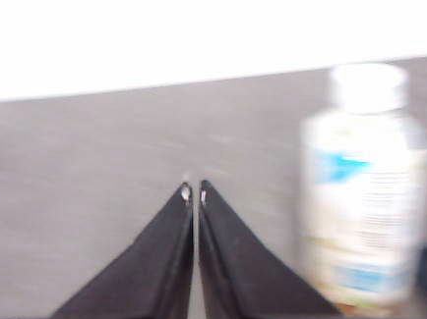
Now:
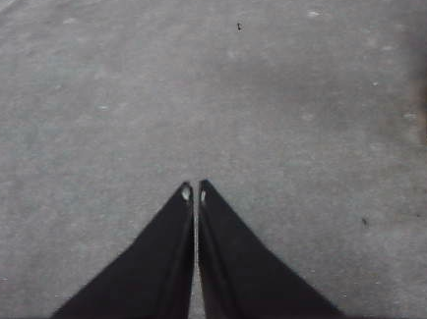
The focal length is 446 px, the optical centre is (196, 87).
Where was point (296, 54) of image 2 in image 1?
hidden
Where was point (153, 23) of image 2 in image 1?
[76, 178]
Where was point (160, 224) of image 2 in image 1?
on the gripper
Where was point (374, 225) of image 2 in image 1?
out of view
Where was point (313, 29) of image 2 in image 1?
hidden
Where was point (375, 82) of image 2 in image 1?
hidden
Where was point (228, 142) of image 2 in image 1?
out of view
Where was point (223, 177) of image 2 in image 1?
out of view
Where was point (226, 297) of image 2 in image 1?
on the gripper
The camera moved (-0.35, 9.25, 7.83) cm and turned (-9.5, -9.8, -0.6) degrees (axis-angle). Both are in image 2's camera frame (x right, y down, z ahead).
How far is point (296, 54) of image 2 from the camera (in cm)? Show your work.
In image 1: hidden, so can't triangulate
Depth ≈ 40.8 cm
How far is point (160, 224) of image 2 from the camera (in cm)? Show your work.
In image 1: it moves with the camera, so can't triangulate
Depth ≈ 9.6 cm
